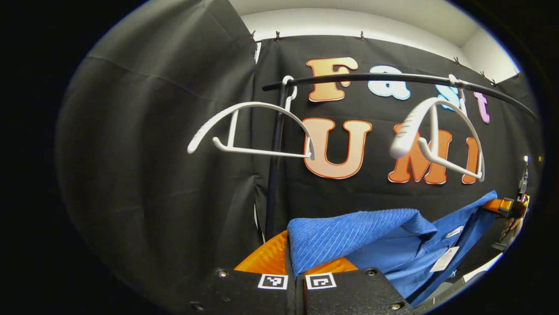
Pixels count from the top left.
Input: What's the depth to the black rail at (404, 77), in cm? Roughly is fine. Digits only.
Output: 18
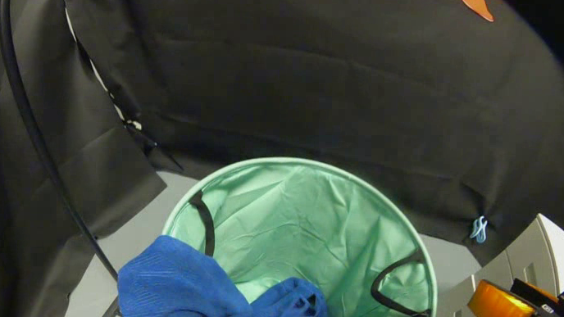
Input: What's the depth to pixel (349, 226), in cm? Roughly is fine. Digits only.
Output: 43
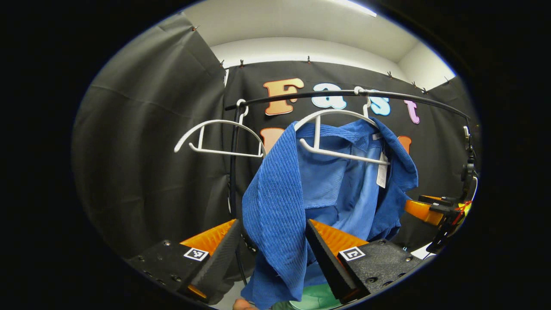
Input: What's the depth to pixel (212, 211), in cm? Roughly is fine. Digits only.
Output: 69
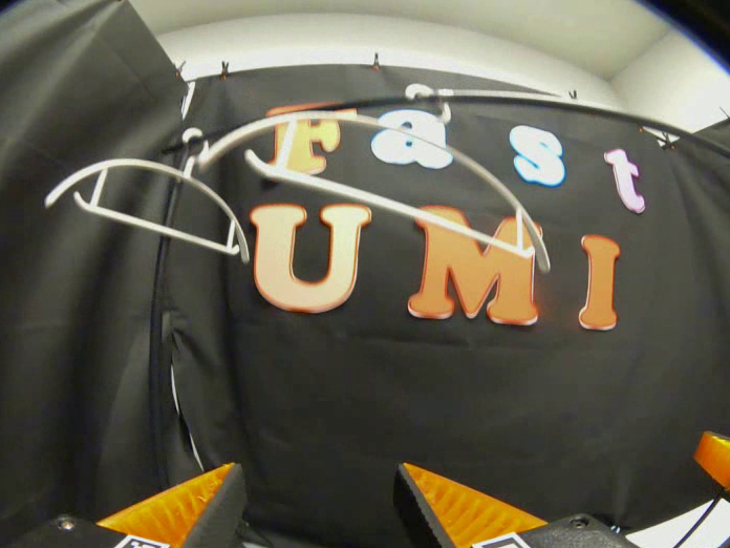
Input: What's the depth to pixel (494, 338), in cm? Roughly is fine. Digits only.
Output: 78
